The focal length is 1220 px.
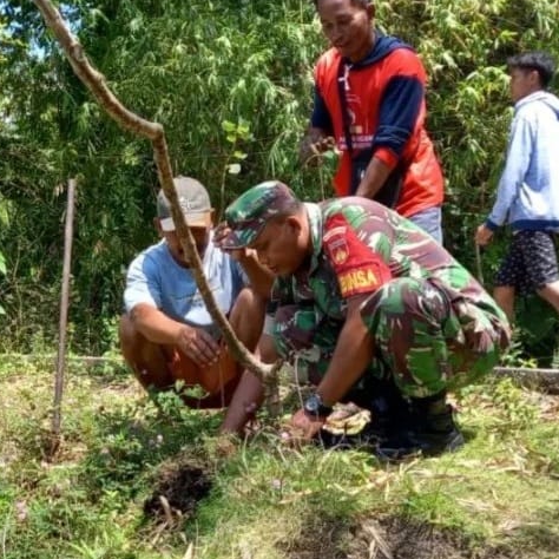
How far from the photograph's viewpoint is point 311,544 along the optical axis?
11.8ft

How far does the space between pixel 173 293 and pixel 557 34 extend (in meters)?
3.32

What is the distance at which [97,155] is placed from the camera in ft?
28.2

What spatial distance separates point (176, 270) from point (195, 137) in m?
2.90

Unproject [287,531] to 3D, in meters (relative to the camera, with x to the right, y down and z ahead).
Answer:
(0.02, 0.76, 3.66)

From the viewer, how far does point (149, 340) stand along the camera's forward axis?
15.7ft

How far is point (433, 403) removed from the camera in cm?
426

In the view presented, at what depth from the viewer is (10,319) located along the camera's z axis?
314 inches

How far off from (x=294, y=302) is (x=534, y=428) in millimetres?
1016

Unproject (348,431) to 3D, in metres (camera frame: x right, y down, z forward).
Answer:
(0.23, 0.50, 4.00)

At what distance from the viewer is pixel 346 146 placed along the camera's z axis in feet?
16.6

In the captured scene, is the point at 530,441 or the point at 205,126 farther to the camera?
the point at 205,126

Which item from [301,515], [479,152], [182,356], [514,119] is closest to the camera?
[301,515]

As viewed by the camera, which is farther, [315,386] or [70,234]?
[70,234]

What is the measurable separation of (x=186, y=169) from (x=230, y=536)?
440 centimetres

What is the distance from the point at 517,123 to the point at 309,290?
196 centimetres

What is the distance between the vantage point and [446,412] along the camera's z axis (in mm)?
4309

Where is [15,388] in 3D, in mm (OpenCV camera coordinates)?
(-1329, 548, 6051)

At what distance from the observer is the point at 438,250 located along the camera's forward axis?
4.29m

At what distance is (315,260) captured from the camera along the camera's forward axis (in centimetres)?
412

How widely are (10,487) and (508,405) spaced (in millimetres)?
1954

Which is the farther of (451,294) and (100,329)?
(100,329)

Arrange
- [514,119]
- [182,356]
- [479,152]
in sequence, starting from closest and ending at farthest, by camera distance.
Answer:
1. [182,356]
2. [514,119]
3. [479,152]
